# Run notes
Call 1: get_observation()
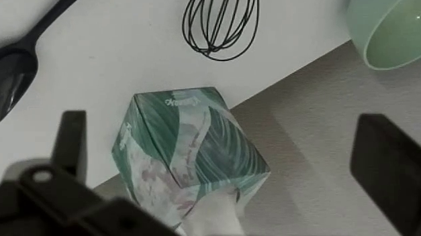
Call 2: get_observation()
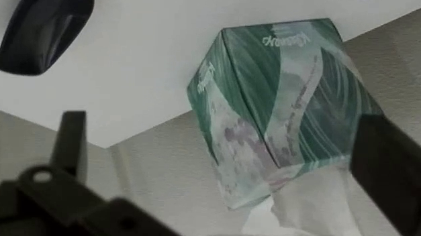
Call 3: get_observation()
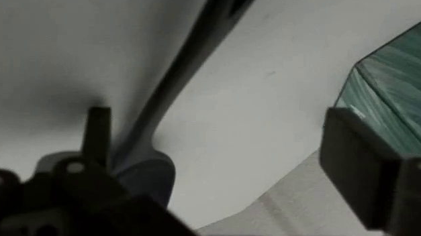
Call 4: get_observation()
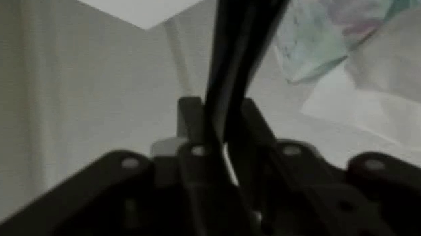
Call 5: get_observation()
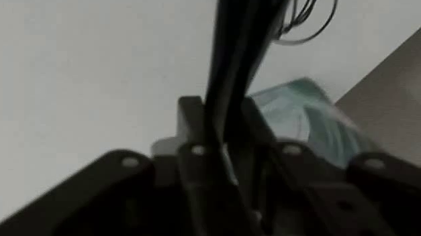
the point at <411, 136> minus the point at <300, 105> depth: 23.7 cm
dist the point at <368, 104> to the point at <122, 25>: 47.0 cm
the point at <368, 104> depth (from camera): 71.7 cm
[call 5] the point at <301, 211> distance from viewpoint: 11.0 cm
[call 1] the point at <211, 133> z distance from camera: 55.2 cm
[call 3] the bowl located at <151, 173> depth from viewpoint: 20.5 cm
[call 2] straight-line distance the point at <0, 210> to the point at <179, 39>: 32.5 cm
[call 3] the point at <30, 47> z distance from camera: 11.3 cm
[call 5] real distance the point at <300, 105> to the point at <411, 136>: 29.7 cm
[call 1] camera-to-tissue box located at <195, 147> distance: 53.3 cm
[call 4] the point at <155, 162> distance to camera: 13.1 cm
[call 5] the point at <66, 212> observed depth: 9.9 cm
